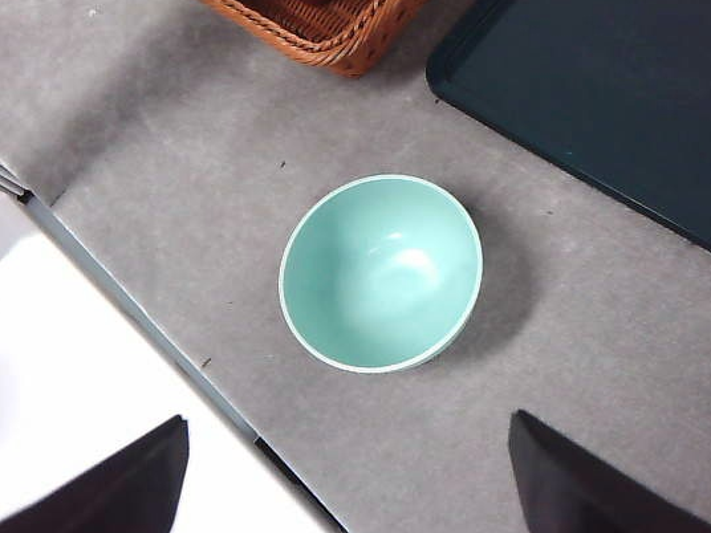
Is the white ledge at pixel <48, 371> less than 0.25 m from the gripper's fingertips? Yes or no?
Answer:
no
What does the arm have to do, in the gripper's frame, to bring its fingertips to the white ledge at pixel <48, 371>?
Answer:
left 0.227 m; down 0.151 m; forward 0.296 m
